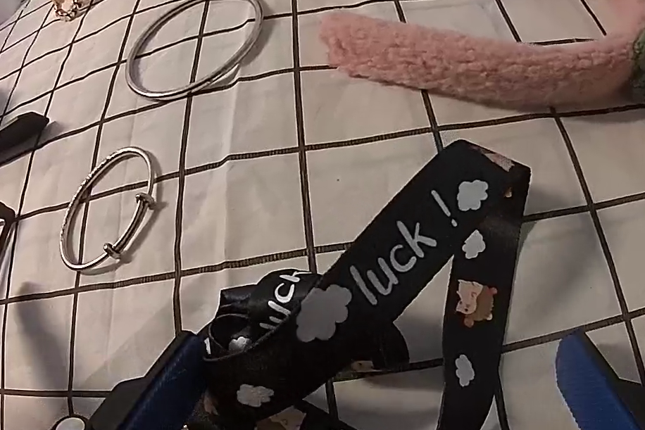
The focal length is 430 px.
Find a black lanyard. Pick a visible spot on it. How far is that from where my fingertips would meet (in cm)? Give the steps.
Where the fingertips would meet: pixel (388, 344), depth ≈ 12.9 cm
Black lanyard: pixel (277, 342), depth ≈ 9.2 cm
Forward = object depth - fingertip depth = 9.2 - 12.9 = -3.7 cm
Right of the fingertips ≈ -2.5 cm
Down from the fingertips ≈ -1.1 cm
Straight-line distance = √(forward² + right² + down²) = √((-3.7)² + (-2.5)² + (-1.1)²) = 4.6 cm
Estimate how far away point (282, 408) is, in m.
0.097
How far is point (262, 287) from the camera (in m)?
0.110
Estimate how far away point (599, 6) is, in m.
0.177
